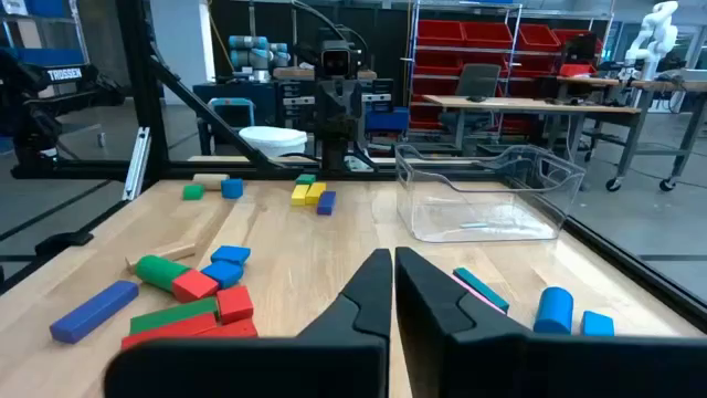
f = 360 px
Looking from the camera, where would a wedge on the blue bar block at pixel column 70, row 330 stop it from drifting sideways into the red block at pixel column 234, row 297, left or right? right
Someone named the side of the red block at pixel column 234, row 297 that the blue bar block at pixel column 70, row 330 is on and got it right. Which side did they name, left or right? left
